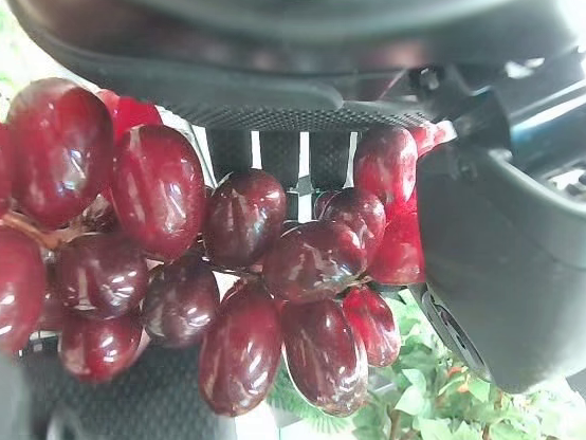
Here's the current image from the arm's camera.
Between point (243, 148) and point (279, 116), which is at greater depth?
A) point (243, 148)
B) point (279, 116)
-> A)
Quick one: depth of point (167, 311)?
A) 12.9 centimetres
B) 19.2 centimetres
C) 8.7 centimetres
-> C)
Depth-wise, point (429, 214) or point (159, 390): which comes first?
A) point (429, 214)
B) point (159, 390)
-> A)
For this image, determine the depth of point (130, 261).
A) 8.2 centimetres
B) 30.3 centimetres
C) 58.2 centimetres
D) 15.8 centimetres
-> A)
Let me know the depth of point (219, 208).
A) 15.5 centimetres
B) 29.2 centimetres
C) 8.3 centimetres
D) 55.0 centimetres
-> C)
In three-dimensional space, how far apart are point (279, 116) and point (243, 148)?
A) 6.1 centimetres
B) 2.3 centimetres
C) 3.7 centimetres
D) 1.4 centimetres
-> C)
